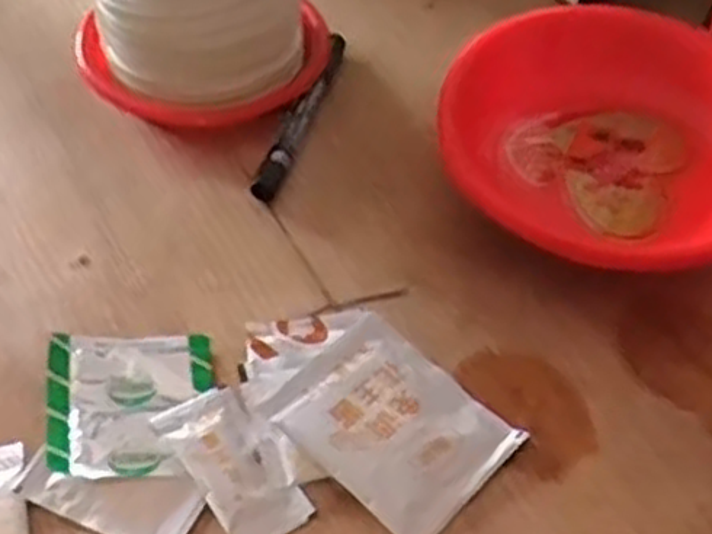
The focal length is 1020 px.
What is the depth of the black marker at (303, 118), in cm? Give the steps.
Edges: (344, 38), (258, 200)
Actual size across the view ≈ 10.4 cm
Size in the image = √((344 − 258)² + (200 − 38)²) = 183 px
Distance = focal length × actual size / size in the image = 1020 × 10.4 / 183 = 58.0 cm
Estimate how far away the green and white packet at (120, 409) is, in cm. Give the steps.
Edges: (46, 383), (216, 383)
Actual size across the view ≈ 7.7 cm
Size in the image = 216 − 46 = 170 px
Distance = focal length × actual size / size in the image = 1020 × 7.7 / 170 = 46.2 cm
